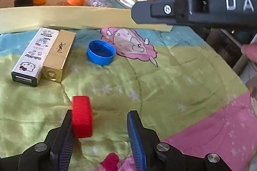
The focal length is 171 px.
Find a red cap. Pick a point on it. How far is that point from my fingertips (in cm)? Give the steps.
Where the fingertips would meet: pixel (103, 115), depth ≈ 13.1 cm
Red cap: pixel (82, 119), depth ≈ 10.6 cm
Forward = object depth - fingertip depth = 10.6 - 13.1 = -2.5 cm
Right of the fingertips ≈ -1.4 cm
Down from the fingertips ≈ -0.3 cm
Straight-line distance = √(forward² + right² + down²) = √((-2.5)² + (-1.4)² + (-0.3)²) = 2.9 cm
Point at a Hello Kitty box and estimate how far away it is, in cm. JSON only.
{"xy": [32, 55], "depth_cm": 15.1}
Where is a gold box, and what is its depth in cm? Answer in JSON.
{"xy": [58, 55], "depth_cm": 15.3}
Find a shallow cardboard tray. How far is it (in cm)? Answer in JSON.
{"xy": [29, 21], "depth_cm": 18.2}
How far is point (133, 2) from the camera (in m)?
0.317
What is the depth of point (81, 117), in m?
0.108
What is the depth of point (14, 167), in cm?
6.4
